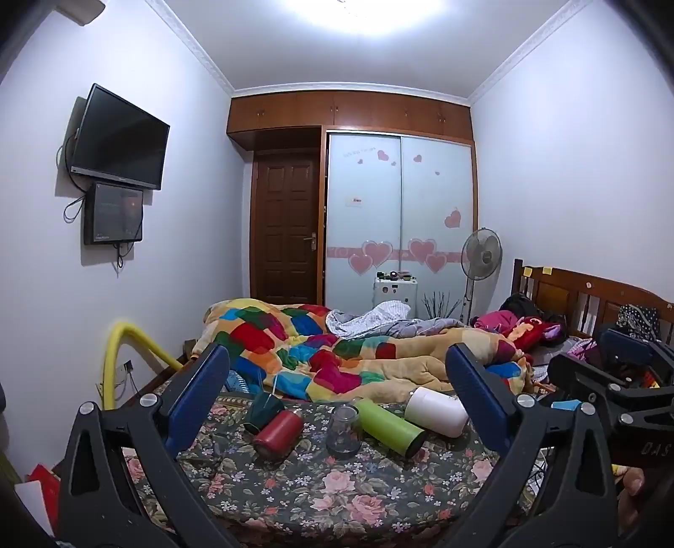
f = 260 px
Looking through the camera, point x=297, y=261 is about 3.0 m away.
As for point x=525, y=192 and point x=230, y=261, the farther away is point x=230, y=261.
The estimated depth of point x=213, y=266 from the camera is 2.3 m.
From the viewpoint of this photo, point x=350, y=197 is 2.3 m away.
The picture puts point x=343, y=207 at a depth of 2.4 m.
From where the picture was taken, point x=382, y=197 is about 2.3 m away.
